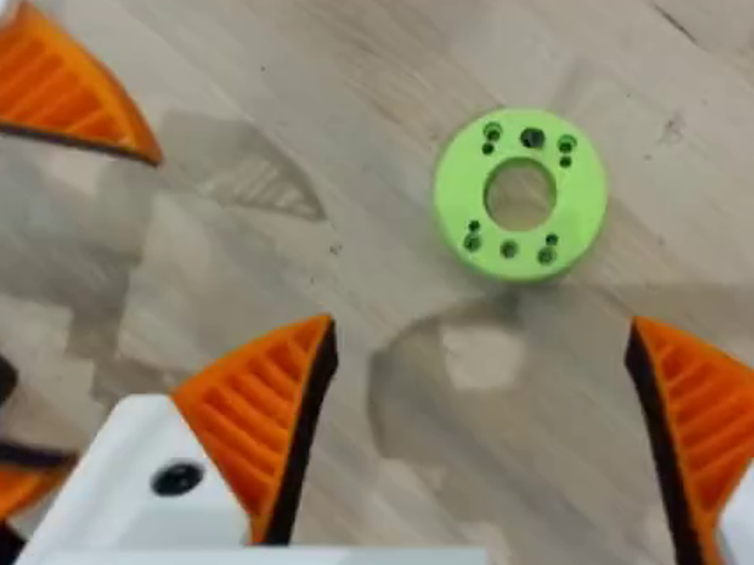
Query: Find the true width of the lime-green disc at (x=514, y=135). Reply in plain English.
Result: The lime-green disc at (x=514, y=135): about 8.8 centimeters.
